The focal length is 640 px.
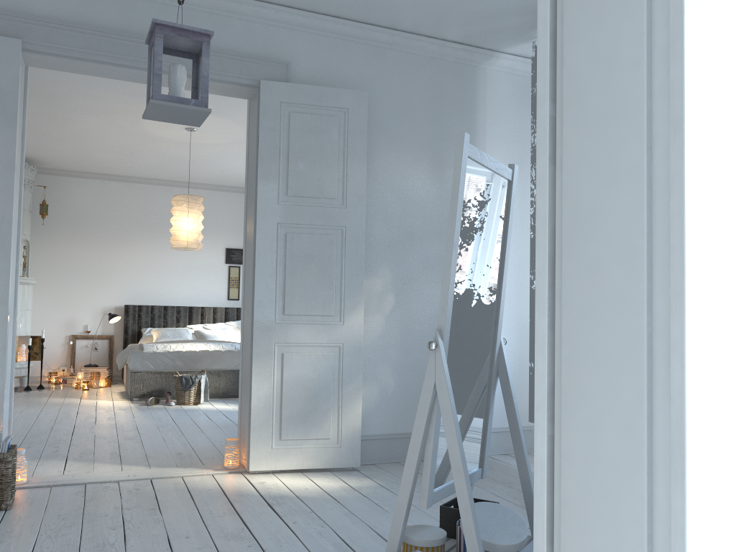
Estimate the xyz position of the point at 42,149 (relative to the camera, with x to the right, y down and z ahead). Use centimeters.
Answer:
(-379, -161, 742)

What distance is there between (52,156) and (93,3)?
4784 mm

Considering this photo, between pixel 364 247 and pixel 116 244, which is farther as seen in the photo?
pixel 116 244

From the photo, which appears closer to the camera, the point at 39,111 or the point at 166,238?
the point at 39,111

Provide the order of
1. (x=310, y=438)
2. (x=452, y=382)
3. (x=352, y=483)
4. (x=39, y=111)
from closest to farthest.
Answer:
1. (x=452, y=382)
2. (x=352, y=483)
3. (x=310, y=438)
4. (x=39, y=111)

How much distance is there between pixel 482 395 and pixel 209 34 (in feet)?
5.63

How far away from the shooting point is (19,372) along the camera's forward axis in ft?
25.2

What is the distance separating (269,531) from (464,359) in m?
1.29

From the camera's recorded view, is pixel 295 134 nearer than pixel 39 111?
Yes

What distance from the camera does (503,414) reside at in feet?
14.8

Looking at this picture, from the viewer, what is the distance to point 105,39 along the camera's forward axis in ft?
11.6

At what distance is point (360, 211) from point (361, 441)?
146cm

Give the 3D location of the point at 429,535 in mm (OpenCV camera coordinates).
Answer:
(192, 774, 1994)

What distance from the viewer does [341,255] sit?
3914 mm

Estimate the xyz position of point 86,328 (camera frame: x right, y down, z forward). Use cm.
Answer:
(-379, 55, 859)

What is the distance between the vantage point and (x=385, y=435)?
4.12 meters

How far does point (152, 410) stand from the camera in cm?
613

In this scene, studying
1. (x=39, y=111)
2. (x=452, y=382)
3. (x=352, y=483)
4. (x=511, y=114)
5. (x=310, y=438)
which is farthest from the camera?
(x=39, y=111)

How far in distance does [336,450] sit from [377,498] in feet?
2.04

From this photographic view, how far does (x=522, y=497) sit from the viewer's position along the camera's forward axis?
3.35 m

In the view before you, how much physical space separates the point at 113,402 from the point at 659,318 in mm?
6521

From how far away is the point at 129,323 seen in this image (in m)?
8.64

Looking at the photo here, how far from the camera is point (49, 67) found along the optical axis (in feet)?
11.9
